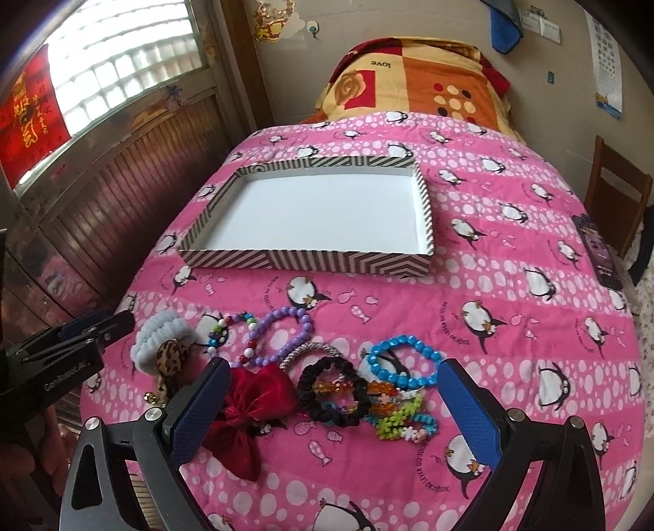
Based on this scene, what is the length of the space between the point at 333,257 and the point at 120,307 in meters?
0.36

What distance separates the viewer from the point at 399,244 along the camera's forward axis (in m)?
0.29

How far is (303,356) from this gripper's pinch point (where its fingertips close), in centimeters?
10.9

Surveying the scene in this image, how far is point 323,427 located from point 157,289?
30.6 centimetres

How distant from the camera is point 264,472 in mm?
169

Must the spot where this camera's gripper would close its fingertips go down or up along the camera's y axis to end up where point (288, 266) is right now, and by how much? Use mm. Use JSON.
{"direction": "up", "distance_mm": 63}

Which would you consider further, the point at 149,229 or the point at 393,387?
the point at 149,229

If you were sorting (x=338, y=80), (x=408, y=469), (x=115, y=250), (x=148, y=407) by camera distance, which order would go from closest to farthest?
(x=408, y=469)
(x=148, y=407)
(x=115, y=250)
(x=338, y=80)

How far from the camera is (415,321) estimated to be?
237mm

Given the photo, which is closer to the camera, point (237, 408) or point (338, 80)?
point (237, 408)

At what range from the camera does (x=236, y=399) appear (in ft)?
0.65

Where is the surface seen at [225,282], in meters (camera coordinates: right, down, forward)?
(-0.132, -0.008, 0.303)

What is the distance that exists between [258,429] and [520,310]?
294 mm

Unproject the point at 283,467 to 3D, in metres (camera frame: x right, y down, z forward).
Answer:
(-0.038, 0.149, 0.170)

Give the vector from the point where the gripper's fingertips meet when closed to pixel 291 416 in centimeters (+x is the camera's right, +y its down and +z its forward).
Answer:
(-3.4, 7.4, 6.9)

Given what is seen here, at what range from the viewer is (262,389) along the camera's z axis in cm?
20.0

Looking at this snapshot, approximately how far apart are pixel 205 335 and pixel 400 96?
26.23 inches

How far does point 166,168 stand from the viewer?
0.48 m

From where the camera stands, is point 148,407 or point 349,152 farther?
point 349,152

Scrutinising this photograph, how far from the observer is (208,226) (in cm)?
36.3

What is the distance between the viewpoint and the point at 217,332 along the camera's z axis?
0.26m

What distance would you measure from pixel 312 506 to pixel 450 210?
389mm

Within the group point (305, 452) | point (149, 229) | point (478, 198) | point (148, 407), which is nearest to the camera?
point (305, 452)

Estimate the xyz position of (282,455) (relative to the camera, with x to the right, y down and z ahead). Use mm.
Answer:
(-39, 140, 177)

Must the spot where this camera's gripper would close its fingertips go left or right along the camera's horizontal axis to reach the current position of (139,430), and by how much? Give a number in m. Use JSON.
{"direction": "left", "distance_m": 0.061}

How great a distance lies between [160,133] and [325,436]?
687mm

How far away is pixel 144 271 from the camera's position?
13.76 inches
